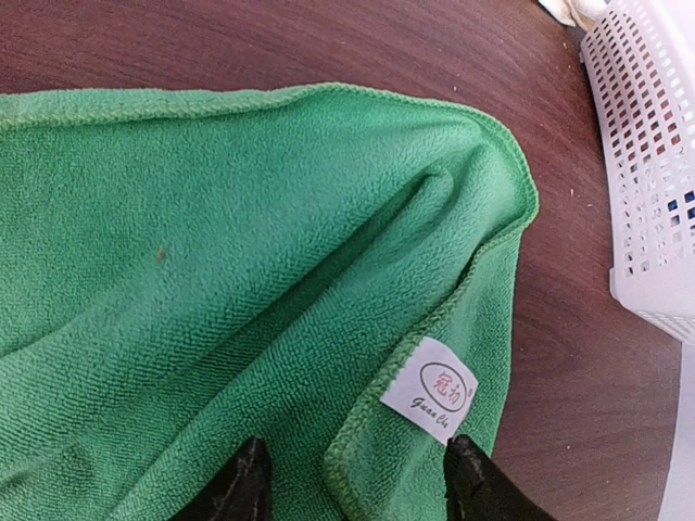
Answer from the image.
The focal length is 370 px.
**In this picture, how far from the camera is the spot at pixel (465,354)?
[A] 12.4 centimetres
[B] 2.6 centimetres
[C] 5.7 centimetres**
A

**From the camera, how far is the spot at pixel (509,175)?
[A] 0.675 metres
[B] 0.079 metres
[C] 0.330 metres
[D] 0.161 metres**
D

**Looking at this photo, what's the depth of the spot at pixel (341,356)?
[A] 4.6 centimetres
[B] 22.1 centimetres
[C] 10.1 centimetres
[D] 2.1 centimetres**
C

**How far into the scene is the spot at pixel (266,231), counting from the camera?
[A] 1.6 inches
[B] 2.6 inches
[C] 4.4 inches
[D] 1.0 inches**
C

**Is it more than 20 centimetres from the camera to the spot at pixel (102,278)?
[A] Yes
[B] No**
B

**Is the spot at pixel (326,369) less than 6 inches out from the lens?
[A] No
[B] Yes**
B

